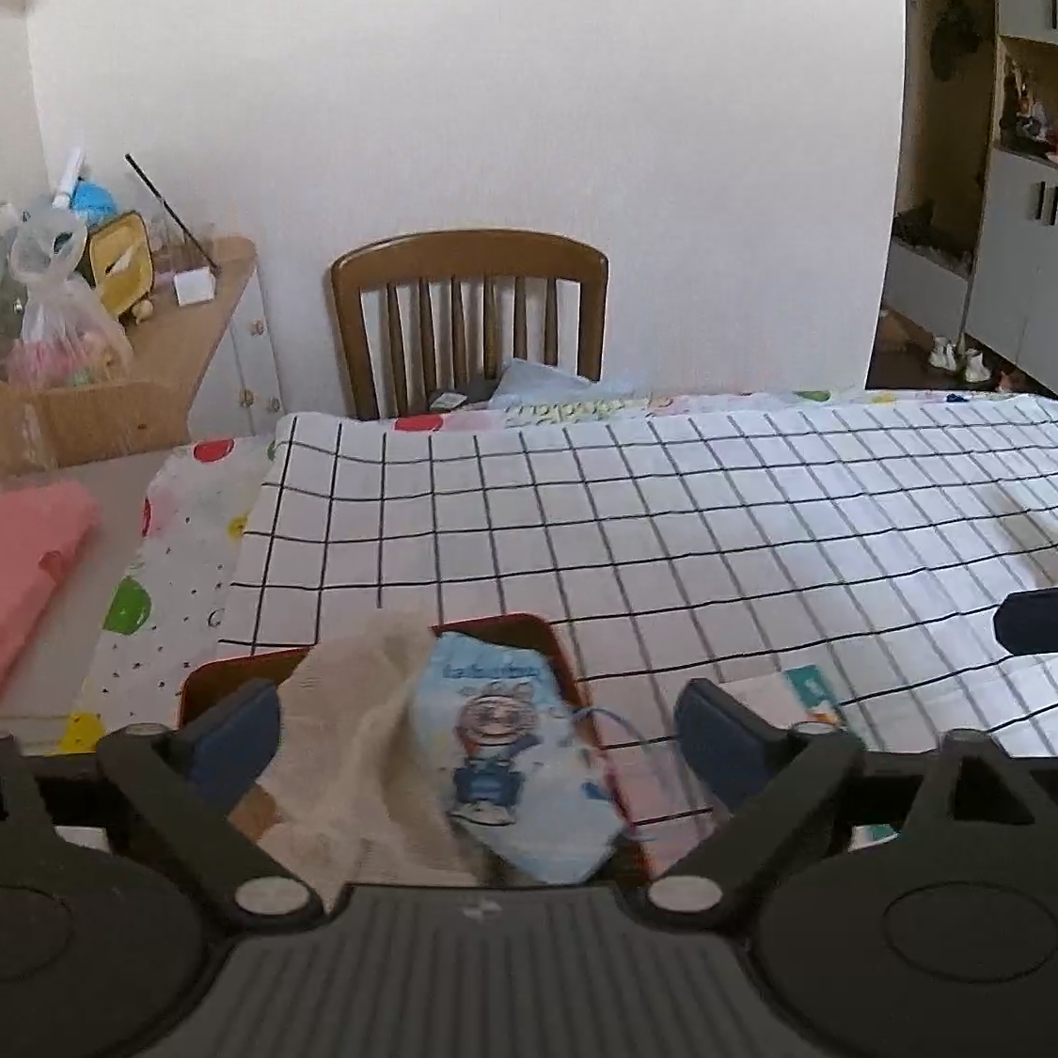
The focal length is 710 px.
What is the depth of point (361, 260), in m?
1.069
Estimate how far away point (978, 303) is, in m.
2.185
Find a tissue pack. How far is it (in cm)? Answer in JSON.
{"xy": [798, 694], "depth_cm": 33.5}
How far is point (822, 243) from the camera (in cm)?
124.3
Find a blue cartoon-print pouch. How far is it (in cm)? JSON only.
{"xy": [507, 760], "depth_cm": 24.0}
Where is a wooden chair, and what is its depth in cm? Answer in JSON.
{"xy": [469, 318], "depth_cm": 119.0}
